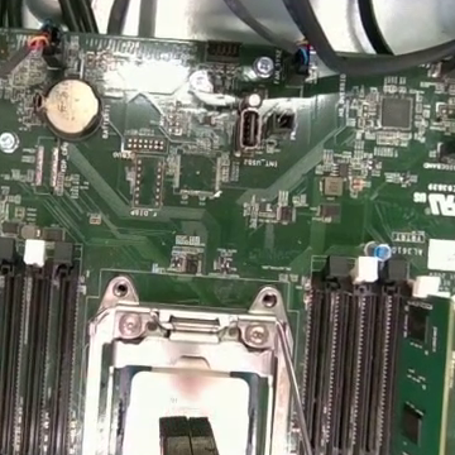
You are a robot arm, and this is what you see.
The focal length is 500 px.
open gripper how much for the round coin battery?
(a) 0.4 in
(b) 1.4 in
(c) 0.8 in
(c) 0.8 in
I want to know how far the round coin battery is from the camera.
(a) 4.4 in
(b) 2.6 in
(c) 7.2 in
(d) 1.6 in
(c) 7.2 in
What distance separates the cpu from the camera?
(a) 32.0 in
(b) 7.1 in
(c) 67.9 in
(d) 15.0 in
(b) 7.1 in
